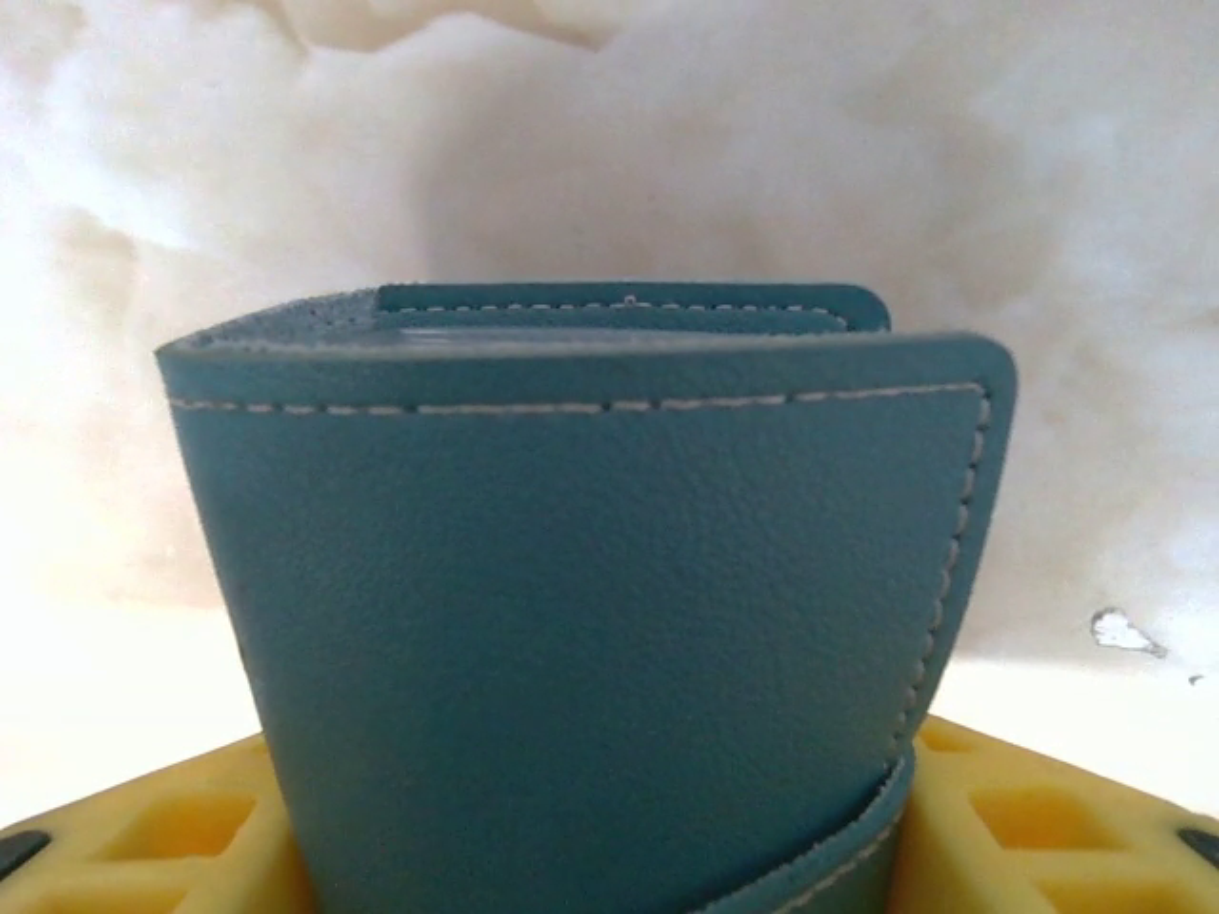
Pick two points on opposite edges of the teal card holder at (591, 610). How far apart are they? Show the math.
True span ~ 6.1 cm
Edge pixels: (225, 597), (968, 597)
Apparent span = 968 - 225 = 743 px
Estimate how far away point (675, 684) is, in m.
0.056
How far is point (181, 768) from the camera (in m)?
0.075
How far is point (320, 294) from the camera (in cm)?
9.6
